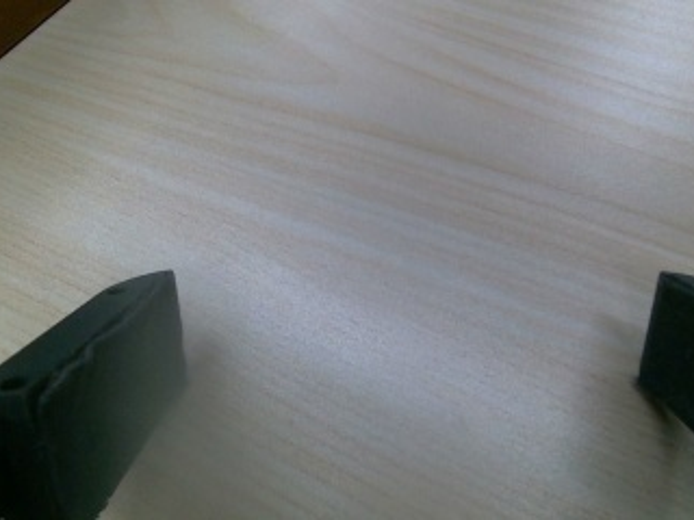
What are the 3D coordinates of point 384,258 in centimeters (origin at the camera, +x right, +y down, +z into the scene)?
(0.9, 0.0, 10.9)

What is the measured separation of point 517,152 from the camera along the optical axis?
12.0 centimetres

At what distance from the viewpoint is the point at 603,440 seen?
0.09 metres

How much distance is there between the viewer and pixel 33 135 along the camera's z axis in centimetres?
13.0

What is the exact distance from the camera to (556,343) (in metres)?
0.10

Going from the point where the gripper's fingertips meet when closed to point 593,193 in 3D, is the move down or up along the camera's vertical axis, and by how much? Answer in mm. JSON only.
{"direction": "up", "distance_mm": 23}

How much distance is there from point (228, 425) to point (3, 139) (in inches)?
3.97

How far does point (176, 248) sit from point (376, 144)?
0.184 ft

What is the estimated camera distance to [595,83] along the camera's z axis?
0.13 meters

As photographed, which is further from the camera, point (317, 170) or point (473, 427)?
point (317, 170)

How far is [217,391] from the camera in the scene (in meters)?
0.10

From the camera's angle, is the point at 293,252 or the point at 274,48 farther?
the point at 274,48

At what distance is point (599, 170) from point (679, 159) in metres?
0.02

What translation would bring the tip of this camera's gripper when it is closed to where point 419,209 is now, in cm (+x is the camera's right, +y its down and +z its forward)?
(0.3, -1.9, 0.3)

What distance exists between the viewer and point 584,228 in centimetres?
11.0

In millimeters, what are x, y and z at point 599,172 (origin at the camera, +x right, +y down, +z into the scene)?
(64, -22, 116)

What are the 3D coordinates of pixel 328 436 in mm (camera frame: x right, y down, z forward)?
(-4, 35, 93)

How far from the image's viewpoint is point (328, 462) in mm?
91

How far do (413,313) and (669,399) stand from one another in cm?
5.0

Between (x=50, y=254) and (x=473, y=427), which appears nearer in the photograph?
(x=473, y=427)

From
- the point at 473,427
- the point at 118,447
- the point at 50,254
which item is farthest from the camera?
the point at 50,254

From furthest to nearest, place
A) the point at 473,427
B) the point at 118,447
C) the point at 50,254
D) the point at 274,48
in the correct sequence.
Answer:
the point at 274,48 > the point at 50,254 > the point at 473,427 > the point at 118,447

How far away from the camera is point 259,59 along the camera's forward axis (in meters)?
0.14

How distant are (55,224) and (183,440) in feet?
0.21

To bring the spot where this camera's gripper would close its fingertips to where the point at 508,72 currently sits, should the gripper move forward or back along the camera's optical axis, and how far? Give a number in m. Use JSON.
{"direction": "forward", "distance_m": 0.020}

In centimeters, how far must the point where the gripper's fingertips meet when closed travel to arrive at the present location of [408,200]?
2.1

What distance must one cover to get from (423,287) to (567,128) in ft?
0.20
